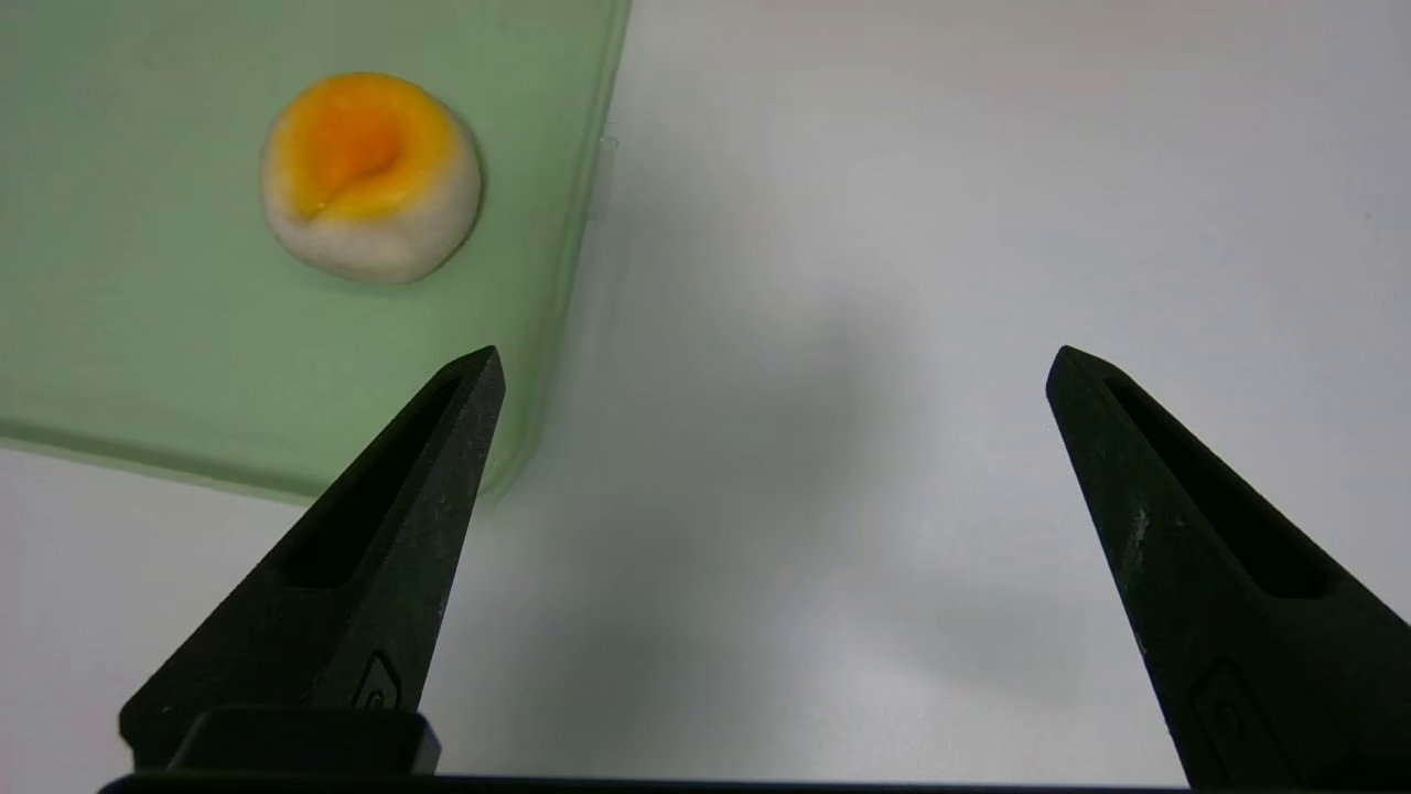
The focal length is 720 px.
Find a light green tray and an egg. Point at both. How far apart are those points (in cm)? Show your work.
Light green tray: pixel (213, 365), depth ≈ 24.3 cm
Egg: pixel (369, 169), depth ≈ 21.5 cm
Gap across the image ≈ 8.9 cm
Depth gap = 24.3 − 21.5 = 2.8 cm
Straight-line distance = √(gap across the image² + depth gap²) = √(8.9² + 2.8²) = 9.3 cm
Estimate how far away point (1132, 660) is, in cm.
21.3
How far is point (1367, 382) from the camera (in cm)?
22.0
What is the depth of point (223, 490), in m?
0.236
